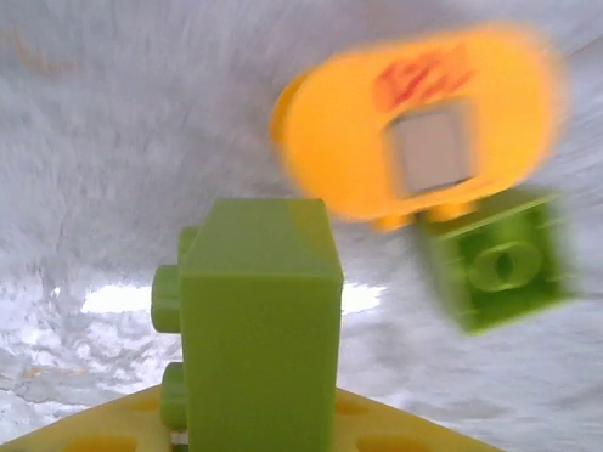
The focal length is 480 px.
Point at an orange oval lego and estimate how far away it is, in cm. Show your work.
Location: (417, 122)
Edges: (280, 155), (558, 105)
Size in the image = √((558 − 280)² + (155 − 105)²) = 282 px
Real size ≈ 6.4 cm
Depth = focal length × real size ÷ size in the image = 480 × 6.4 ÷ 282 = 10.9 cm
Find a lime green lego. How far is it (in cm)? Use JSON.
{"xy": [258, 305], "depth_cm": 5.3}
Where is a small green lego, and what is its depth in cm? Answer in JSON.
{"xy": [501, 261], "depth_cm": 12.9}
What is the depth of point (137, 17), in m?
0.129
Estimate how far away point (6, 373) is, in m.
0.153
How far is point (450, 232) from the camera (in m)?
0.123
